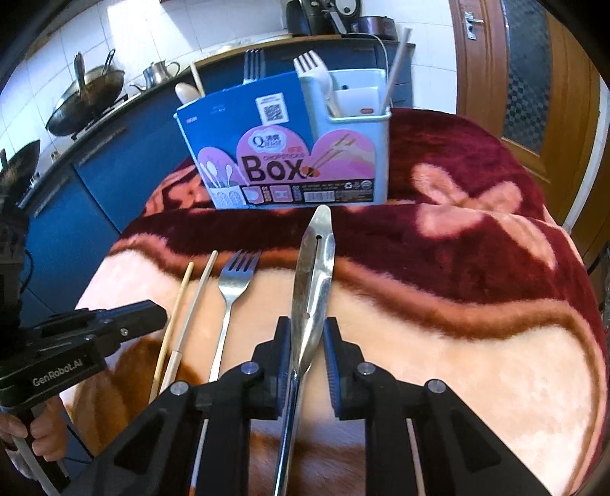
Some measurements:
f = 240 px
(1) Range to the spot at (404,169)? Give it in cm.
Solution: Depth: 22.4 cm.
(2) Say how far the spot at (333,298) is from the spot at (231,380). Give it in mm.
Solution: I'd say 85 mm.
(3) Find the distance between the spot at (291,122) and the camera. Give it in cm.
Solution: Close to 14.7 cm.
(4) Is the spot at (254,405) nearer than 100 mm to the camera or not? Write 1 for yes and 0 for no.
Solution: 1
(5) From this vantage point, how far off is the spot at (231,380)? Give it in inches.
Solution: 2.8 in from the camera.
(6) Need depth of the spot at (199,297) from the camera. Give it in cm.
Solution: Looks like 16.2 cm.
